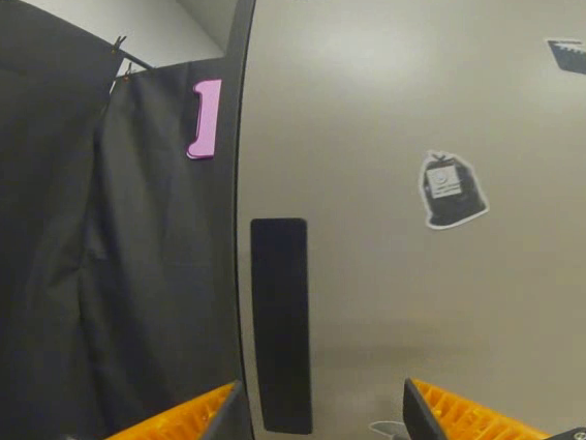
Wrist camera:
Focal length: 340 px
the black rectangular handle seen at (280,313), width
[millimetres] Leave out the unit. 32
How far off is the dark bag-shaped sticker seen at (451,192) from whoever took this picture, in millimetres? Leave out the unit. 182
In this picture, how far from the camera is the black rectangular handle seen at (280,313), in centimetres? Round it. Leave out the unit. 18
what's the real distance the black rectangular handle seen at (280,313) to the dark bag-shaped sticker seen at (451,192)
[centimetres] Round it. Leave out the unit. 12
